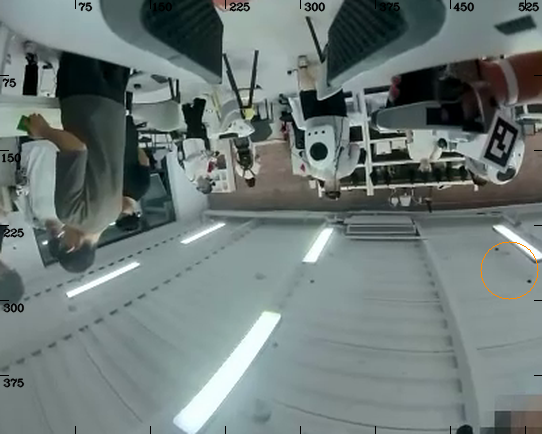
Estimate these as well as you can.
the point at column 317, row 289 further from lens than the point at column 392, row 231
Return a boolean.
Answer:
False
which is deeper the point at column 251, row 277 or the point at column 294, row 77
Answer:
point at column 251, row 277
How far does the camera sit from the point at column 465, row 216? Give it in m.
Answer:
3.37
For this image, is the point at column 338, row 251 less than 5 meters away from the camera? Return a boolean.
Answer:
True
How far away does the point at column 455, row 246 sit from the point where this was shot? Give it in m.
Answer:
2.74
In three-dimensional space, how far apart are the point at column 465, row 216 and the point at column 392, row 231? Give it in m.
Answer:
1.85
